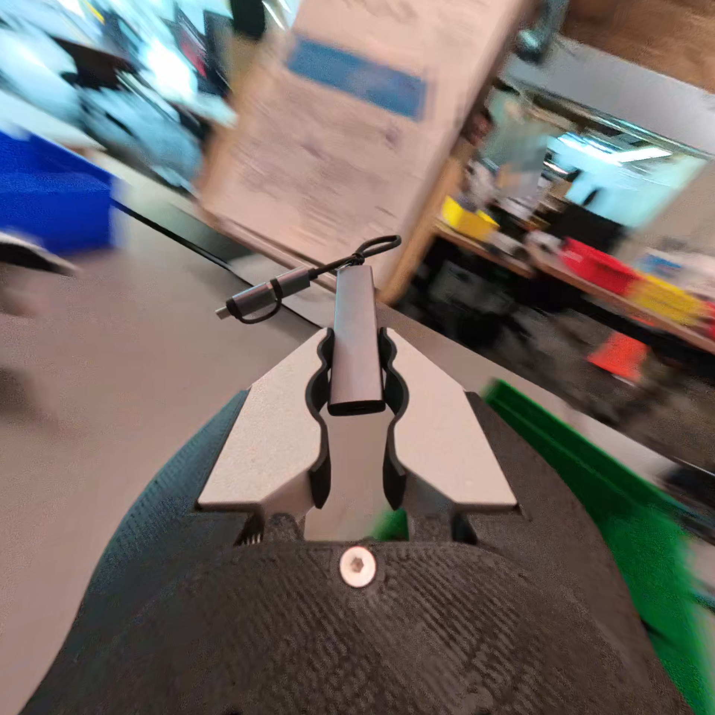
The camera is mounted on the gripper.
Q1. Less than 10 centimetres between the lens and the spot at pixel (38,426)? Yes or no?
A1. no

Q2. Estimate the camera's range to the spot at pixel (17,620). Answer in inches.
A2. approximately 7.0 inches

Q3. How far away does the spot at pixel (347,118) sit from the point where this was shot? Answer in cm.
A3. approximately 40.7 centimetres

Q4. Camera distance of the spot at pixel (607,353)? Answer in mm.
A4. approximately 2711 millimetres

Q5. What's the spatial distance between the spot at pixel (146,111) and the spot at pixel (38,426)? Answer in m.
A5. approximately 5.781 metres

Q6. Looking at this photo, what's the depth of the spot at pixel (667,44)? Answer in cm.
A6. approximately 426.6 centimetres

